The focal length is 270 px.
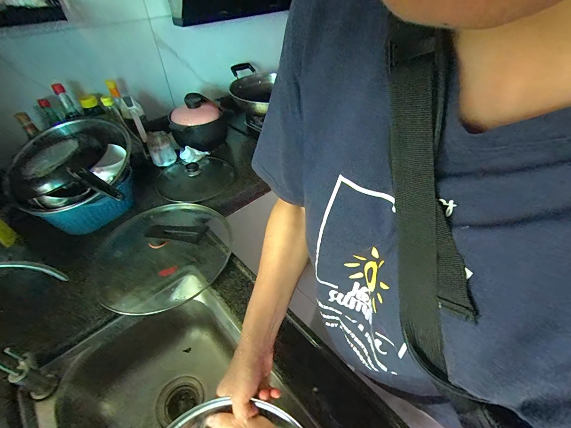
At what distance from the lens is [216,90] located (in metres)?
1.374

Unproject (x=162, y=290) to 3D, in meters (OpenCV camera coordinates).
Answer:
(-0.294, 0.184, 0.658)

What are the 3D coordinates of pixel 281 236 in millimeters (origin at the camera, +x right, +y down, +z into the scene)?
(-6, 34, 420)

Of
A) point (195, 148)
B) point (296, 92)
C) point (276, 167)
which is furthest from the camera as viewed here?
point (195, 148)

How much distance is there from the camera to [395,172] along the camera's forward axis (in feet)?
0.635

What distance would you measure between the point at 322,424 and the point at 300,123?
0.485 m

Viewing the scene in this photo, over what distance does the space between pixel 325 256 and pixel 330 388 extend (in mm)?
338

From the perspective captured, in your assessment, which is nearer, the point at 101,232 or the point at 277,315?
the point at 277,315

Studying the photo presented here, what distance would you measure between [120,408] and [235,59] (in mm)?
1501

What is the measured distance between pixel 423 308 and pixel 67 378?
2.231 ft

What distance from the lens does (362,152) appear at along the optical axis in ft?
0.720

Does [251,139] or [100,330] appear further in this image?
[251,139]

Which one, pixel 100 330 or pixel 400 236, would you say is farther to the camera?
pixel 100 330

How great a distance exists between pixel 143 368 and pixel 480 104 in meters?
0.803

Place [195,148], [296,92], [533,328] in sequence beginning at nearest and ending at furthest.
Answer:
[533,328], [296,92], [195,148]

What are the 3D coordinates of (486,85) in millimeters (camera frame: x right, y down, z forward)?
(109, -69, 148)

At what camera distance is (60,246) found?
71.2 centimetres

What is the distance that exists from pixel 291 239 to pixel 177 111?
869 millimetres

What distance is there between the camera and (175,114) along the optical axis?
1018 millimetres

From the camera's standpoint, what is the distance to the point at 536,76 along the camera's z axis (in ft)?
0.422

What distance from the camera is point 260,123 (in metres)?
1.176

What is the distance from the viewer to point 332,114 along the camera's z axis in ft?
0.772

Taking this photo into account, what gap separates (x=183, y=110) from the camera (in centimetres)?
103.6
